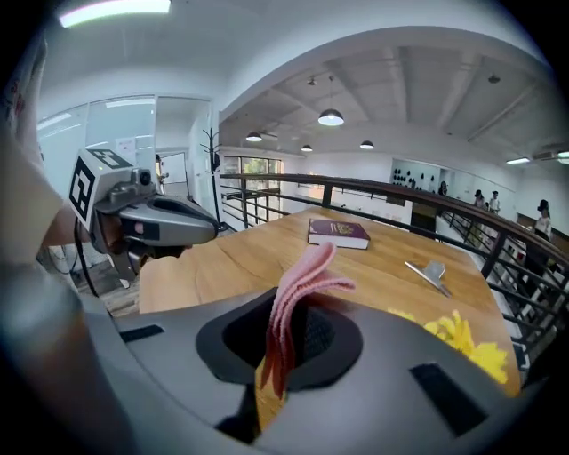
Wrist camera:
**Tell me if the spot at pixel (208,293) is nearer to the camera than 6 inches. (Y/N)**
N

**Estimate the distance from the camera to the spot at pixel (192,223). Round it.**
About 4 inches

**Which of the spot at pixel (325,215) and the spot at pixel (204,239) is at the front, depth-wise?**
The spot at pixel (204,239)

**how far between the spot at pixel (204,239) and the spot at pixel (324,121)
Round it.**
About 120 inches

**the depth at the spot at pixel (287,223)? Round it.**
About 25 inches

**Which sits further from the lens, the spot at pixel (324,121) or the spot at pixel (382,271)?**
The spot at pixel (324,121)

